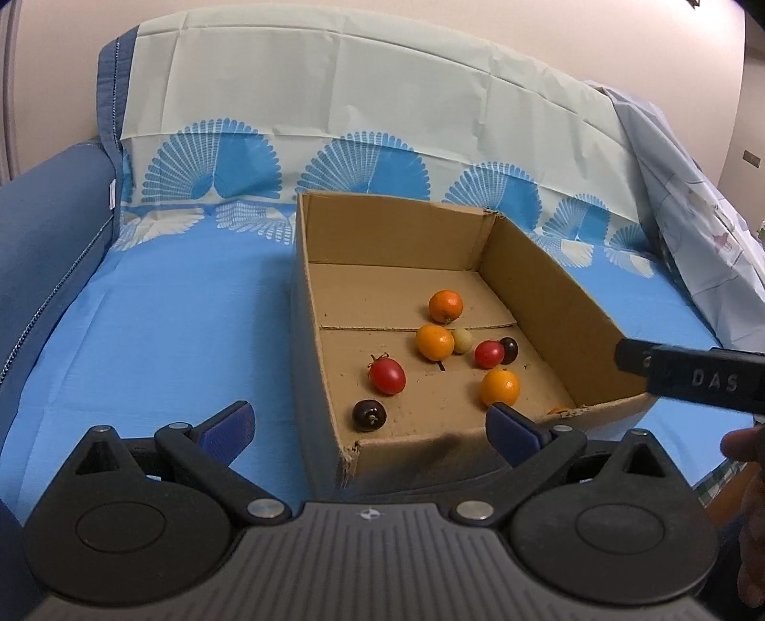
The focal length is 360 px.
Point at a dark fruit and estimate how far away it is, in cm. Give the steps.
Position in the image: (370, 417)
Edge pixels: (353, 419), (385, 411)
Span in pixels = sqrt((385 - 353)**2 + (419 - 411)**2) = 33 px
Physical span ~ 2.7 cm
Depth = focal length * physical span / span in pixels = 360 * 2.7 / 33 = 29.5 cm
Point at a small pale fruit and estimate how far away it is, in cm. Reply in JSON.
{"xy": [463, 339], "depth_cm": 37.3}
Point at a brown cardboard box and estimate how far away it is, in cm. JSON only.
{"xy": [373, 257], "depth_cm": 48.9}
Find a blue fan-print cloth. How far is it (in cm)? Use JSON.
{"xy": [179, 328], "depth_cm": 37.6}
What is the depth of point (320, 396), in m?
0.189
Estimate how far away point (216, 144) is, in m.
0.548
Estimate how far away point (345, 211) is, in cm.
43.6
